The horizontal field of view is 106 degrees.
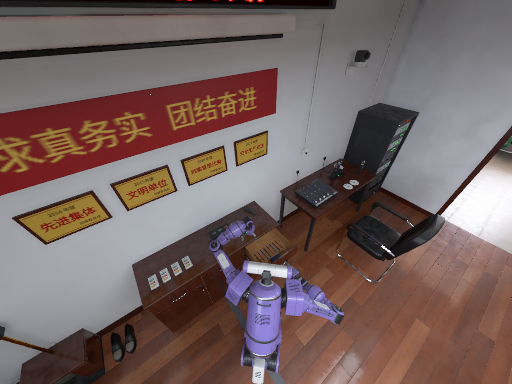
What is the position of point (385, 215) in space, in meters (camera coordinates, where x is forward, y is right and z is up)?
(3.257, 2.169, -0.394)

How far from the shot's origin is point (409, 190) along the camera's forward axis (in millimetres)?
3296

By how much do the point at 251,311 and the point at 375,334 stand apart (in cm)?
165.1

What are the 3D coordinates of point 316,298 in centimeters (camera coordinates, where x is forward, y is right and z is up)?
(153.5, 47.8, -84.1)

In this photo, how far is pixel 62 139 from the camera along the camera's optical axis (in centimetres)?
107.7

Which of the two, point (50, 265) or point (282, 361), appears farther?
point (282, 361)

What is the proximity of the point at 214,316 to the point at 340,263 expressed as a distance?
1727 mm

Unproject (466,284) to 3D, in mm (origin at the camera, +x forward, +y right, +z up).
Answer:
(2393, 2590, -1138)

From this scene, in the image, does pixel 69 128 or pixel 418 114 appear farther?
pixel 418 114

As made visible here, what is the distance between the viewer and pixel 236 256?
196.0cm

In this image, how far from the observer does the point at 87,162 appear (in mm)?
1200

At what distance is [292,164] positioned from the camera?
2529mm

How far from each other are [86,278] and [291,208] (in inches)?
100.53

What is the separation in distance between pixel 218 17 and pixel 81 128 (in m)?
1.00

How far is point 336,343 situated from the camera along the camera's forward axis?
6.509 ft

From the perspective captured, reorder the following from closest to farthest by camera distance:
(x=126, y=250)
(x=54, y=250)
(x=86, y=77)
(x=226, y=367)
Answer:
(x=86, y=77) → (x=54, y=250) → (x=126, y=250) → (x=226, y=367)

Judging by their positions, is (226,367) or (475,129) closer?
(226,367)

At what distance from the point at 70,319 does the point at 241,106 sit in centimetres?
241.0

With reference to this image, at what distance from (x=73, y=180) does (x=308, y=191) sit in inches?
88.32

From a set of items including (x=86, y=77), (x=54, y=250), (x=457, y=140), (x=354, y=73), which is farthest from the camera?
(x=457, y=140)

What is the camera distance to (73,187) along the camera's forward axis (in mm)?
1231

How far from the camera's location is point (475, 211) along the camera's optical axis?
327.9cm

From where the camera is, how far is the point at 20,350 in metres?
1.60
